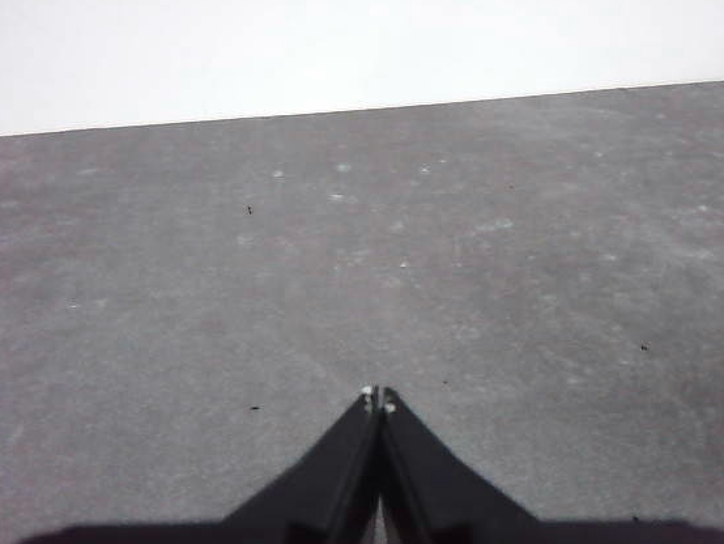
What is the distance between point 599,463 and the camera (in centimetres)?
26.7

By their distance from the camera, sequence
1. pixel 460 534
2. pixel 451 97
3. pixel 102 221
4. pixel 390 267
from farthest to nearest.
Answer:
pixel 451 97
pixel 102 221
pixel 390 267
pixel 460 534

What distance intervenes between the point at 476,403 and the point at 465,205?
247 mm

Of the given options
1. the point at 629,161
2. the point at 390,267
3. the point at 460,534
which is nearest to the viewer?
the point at 460,534

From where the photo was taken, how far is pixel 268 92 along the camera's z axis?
0.741 m

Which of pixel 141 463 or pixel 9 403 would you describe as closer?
pixel 141 463

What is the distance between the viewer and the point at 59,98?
0.702m

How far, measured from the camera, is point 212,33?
0.695m

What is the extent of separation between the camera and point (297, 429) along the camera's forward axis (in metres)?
0.292

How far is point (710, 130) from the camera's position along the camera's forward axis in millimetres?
665

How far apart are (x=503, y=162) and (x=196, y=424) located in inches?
16.54

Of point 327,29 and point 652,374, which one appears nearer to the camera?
point 652,374

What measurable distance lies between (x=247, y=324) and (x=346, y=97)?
1.542ft

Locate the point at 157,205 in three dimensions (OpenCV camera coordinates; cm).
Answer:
(-18.0, -5.8, 53.1)

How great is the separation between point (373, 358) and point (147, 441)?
12.5 cm

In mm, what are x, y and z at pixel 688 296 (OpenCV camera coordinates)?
(211, 16, 380)

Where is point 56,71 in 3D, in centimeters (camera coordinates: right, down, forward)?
(-34.3, -22.6, 68.7)

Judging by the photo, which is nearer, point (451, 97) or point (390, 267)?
point (390, 267)

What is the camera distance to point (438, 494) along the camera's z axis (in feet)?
0.276

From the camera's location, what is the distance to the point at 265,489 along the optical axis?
0.087 meters

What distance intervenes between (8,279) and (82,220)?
3.71 inches

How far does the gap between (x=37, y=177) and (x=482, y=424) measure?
515 mm

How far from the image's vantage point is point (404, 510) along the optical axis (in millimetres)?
92
